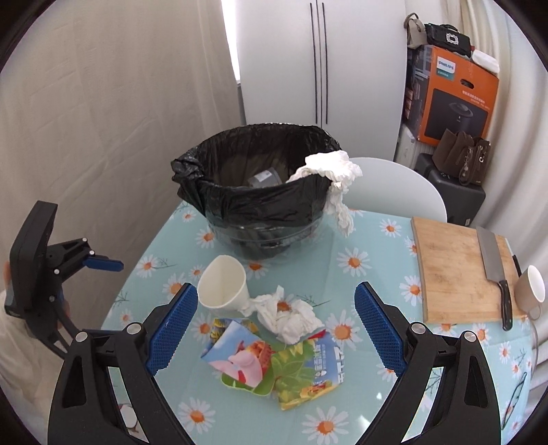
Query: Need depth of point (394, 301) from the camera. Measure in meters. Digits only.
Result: 0.303
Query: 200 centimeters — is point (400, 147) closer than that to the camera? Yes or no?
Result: yes
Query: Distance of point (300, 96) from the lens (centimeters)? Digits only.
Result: 107.2
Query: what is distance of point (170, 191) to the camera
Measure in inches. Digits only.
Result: 30.0
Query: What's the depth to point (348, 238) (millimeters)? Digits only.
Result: 410
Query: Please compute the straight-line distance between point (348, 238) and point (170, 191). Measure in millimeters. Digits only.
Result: 683
